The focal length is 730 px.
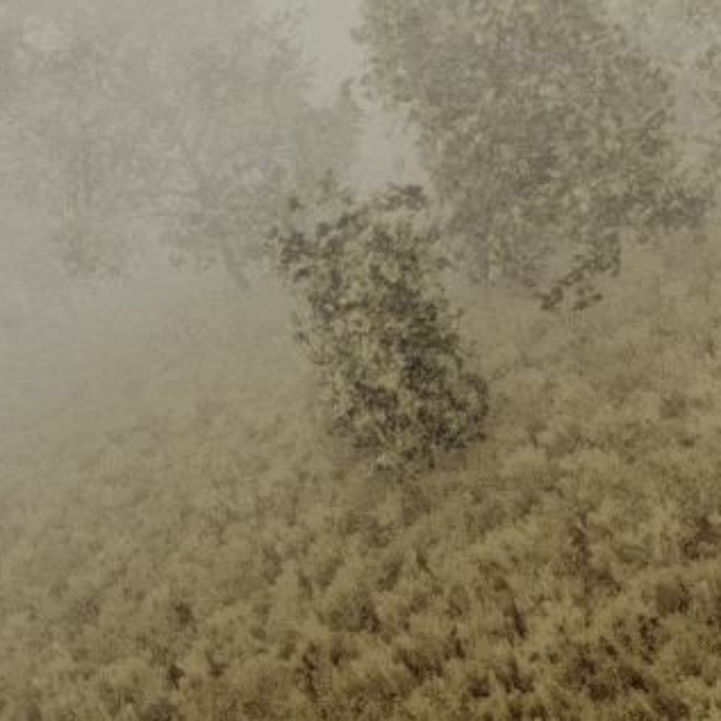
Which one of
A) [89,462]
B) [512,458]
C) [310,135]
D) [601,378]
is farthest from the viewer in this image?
[310,135]

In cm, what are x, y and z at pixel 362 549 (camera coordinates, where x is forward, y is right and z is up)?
(866, -5, -201)

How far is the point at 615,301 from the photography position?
11.7 metres

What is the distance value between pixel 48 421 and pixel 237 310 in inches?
250

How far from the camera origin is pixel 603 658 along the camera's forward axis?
6558 millimetres

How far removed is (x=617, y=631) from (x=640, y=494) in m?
1.77

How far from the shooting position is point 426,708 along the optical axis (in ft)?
20.4

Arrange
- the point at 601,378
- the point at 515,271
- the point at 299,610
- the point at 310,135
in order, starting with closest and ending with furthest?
1. the point at 299,610
2. the point at 601,378
3. the point at 515,271
4. the point at 310,135

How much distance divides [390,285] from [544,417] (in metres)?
2.66

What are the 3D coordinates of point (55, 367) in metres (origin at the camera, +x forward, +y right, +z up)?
(27.56, -12.00, -0.22)

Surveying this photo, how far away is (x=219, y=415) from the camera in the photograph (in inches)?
578

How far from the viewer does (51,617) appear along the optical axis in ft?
33.4

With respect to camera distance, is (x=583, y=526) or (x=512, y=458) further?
(x=512, y=458)

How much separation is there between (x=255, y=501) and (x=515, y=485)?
4.10 metres

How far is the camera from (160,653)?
353 inches

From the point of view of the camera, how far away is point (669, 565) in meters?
7.30

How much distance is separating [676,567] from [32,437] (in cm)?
1836

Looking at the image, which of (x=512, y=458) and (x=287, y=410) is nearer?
(x=512, y=458)

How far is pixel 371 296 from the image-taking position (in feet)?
27.8

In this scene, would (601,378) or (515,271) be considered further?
(515,271)

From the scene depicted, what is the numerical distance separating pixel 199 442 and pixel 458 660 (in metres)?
8.48

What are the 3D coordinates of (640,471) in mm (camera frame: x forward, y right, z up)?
(7736, 2604, -974)
